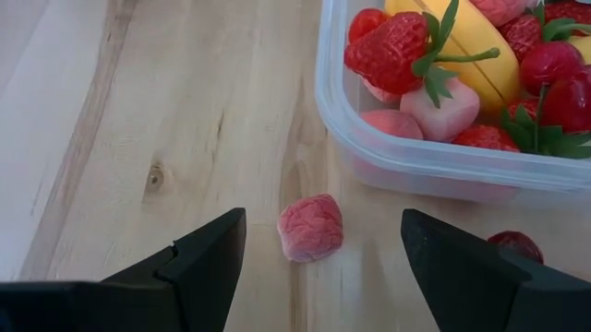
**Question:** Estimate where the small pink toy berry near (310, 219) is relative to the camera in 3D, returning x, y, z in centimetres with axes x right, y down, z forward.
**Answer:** (0.5, 2.0, 11.8)

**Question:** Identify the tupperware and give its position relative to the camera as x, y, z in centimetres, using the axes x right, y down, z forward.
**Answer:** (3.7, 0.0, 8.1)

